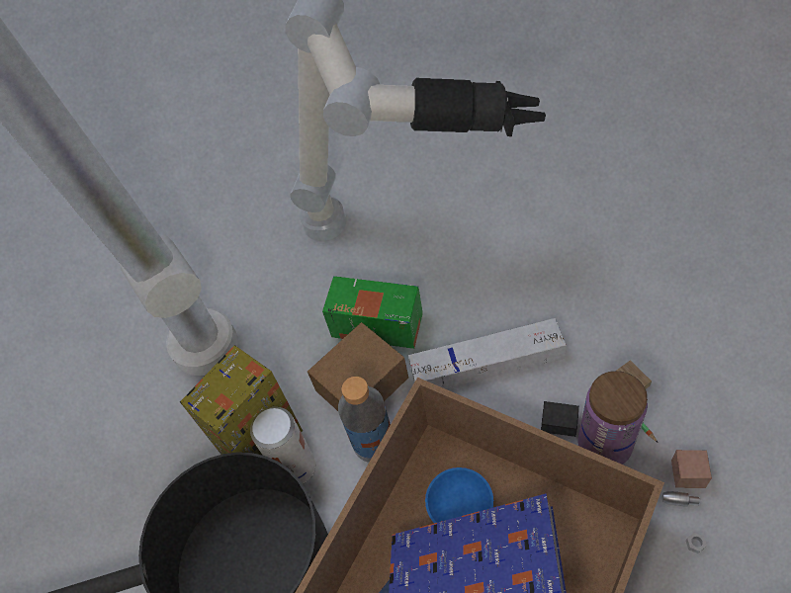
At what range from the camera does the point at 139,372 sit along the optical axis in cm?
113.6

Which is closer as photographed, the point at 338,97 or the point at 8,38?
the point at 8,38

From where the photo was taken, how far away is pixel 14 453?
1.087 metres

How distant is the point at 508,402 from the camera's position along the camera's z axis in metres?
1.044

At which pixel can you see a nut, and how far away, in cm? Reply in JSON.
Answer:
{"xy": [699, 539], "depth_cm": 91.5}

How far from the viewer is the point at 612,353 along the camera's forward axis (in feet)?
3.498

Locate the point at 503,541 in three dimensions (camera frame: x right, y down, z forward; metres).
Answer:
(0.113, 0.255, 0.818)

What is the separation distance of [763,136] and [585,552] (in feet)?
2.413

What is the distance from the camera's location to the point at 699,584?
2.933ft

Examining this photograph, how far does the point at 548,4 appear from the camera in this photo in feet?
4.858

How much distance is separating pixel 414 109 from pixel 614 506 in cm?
52.8

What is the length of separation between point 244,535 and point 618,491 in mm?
459

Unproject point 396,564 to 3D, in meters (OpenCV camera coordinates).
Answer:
(0.002, 0.292, 0.853)

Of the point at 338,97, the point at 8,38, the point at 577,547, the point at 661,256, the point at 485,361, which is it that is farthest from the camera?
the point at 661,256

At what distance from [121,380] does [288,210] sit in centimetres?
37.1

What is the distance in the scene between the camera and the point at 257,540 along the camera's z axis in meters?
0.976

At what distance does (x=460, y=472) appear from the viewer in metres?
0.977

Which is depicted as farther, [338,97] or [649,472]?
[649,472]
